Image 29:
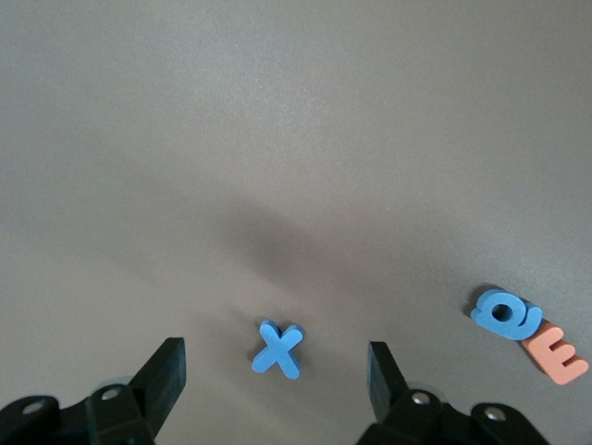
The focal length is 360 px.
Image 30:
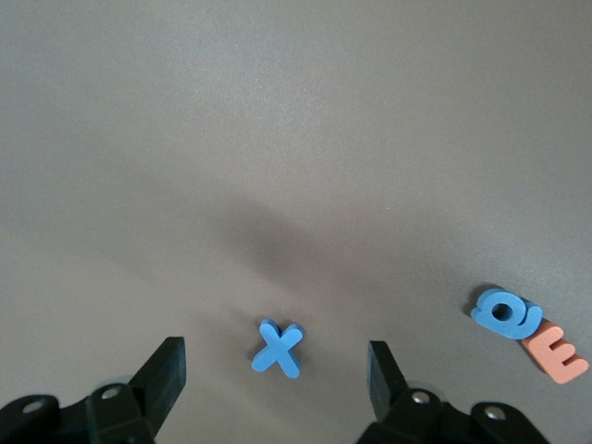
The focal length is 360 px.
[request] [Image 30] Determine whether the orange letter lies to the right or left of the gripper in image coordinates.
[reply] Right.
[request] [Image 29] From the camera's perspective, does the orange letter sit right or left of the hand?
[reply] Right.
